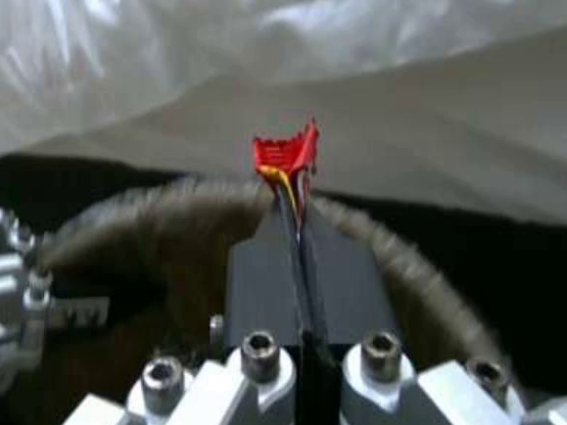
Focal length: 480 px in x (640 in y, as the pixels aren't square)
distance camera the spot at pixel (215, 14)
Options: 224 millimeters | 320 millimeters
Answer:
320 millimeters
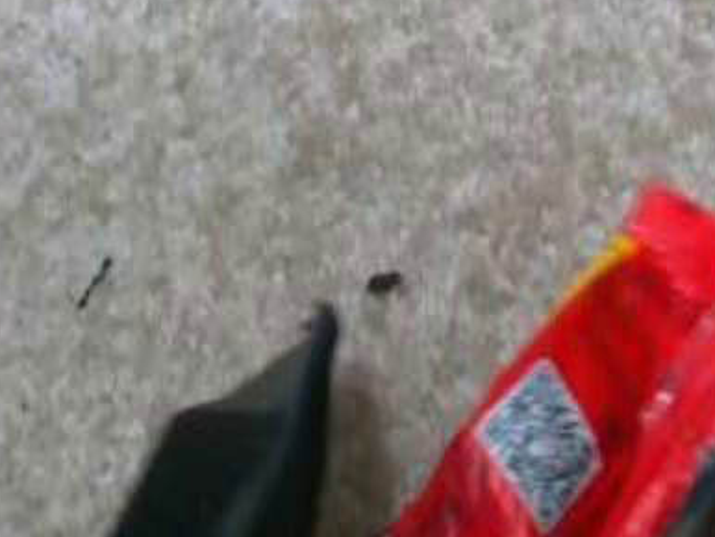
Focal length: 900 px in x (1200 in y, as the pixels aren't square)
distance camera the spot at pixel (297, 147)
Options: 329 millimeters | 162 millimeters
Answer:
162 millimeters
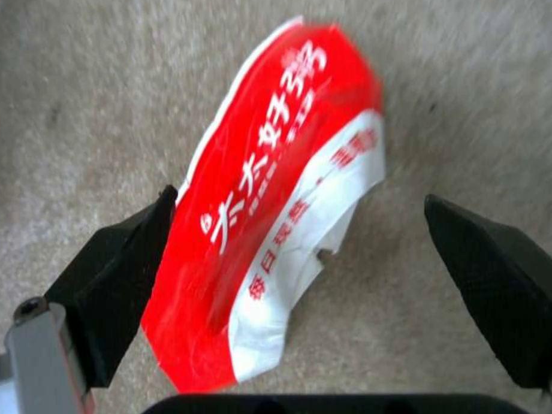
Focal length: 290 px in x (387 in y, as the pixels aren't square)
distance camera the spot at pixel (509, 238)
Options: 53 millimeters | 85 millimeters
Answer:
85 millimeters
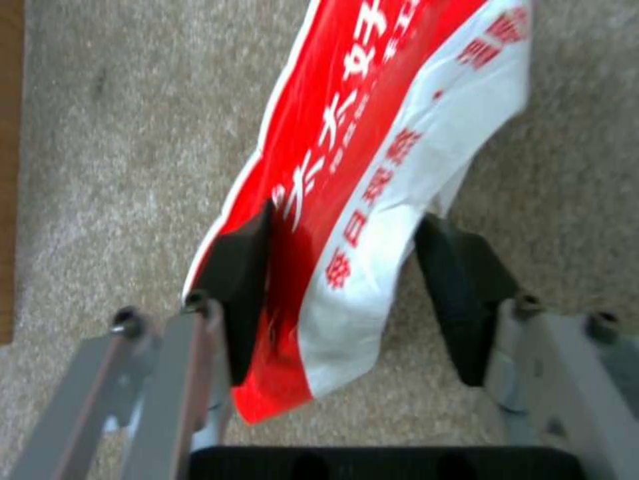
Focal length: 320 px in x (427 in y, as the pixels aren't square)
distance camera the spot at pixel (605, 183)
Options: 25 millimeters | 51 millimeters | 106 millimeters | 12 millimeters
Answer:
106 millimeters
